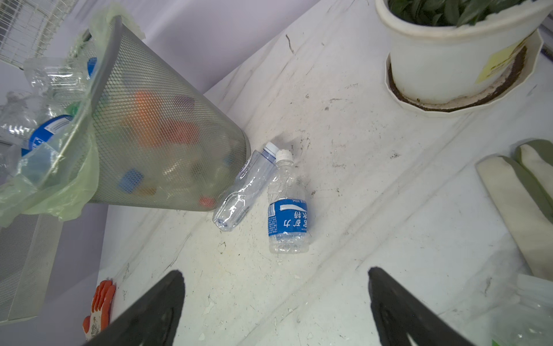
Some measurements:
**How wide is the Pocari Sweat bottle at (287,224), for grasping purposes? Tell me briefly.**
Probably around 5.8 centimetres.

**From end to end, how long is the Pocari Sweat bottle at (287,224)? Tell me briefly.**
Approximately 15.9 centimetres.

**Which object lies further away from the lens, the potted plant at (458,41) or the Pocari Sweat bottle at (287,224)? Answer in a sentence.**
The Pocari Sweat bottle is further away.

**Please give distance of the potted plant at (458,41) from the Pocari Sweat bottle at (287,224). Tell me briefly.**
About 26.1 centimetres apart.

